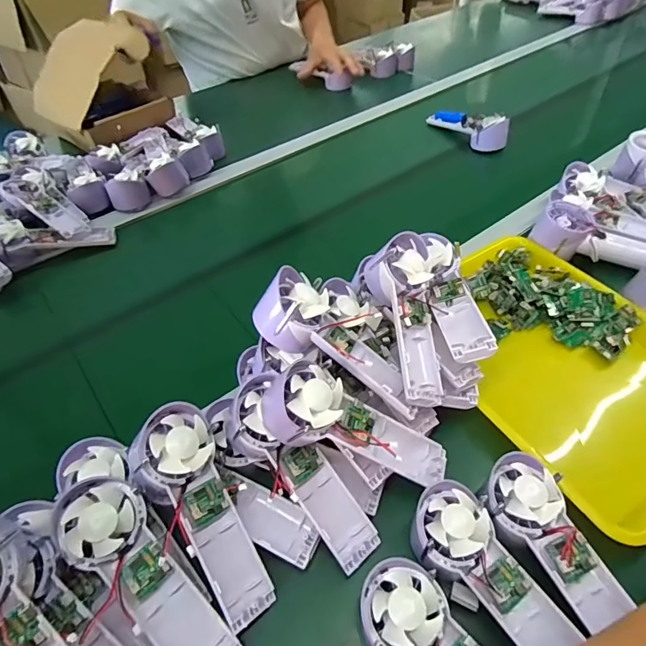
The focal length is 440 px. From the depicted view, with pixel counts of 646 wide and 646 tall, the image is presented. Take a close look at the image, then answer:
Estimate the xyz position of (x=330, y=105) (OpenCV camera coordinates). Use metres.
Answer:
(0.019, -0.525, 1.064)

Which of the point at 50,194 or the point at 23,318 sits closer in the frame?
the point at 23,318

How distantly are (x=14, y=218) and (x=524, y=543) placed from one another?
2.509ft

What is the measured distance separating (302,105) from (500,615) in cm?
106.7

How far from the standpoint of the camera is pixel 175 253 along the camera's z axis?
0.824 metres

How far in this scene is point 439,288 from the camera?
47.0 centimetres

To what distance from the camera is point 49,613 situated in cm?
29.6

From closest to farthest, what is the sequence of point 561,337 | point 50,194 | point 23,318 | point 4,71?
point 561,337 → point 23,318 → point 50,194 → point 4,71

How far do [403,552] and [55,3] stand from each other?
2204 millimetres

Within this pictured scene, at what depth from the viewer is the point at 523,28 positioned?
142.9 centimetres

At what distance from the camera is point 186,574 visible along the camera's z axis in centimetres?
34.0

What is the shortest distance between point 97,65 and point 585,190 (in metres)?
0.852

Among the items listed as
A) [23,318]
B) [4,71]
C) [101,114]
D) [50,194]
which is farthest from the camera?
[4,71]

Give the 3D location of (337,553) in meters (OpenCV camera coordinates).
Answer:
(0.012, 0.187, 0.358)

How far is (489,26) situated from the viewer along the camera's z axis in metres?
1.513

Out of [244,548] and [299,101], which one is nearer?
[244,548]

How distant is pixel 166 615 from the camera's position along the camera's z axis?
328 mm

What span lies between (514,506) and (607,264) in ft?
1.223

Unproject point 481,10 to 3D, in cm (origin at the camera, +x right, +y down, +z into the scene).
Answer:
(53.9, -106.8, 150.0)

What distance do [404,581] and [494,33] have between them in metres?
1.769

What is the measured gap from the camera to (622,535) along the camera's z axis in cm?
34.5

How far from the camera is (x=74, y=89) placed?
0.797m
